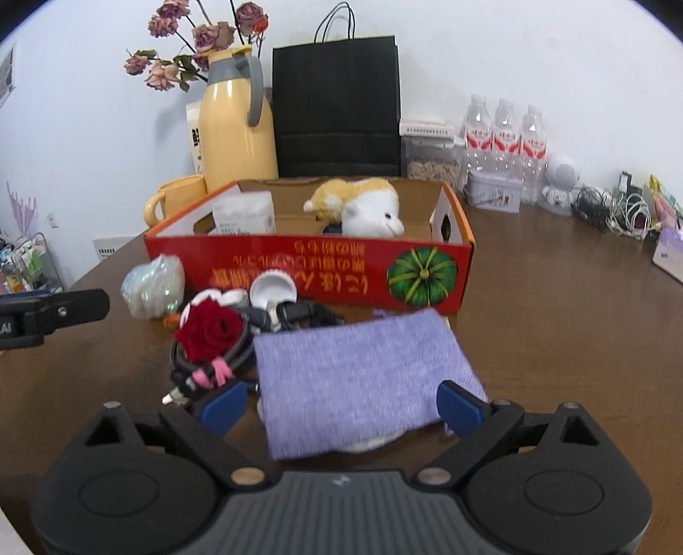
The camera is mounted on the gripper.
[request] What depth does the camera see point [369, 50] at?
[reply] 436 mm
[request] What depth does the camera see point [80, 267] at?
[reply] 1153 mm
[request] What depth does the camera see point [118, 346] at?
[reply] 256 mm
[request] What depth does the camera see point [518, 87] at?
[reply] 481 mm
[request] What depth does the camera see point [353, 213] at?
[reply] 296 mm
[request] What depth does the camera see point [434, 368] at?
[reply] 209 mm
